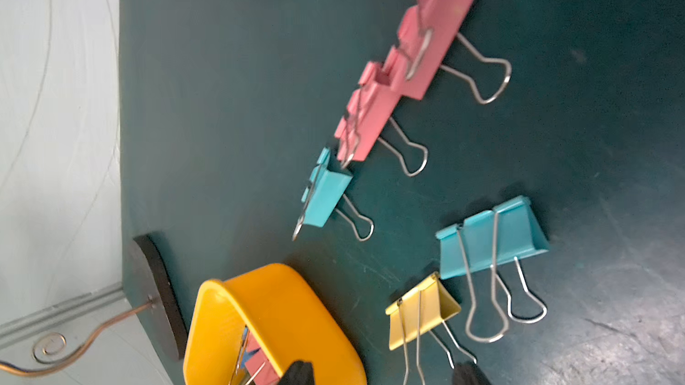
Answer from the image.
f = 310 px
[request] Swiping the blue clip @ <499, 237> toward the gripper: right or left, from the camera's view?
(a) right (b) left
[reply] (b)
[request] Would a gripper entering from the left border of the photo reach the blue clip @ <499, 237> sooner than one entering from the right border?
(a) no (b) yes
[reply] (a)
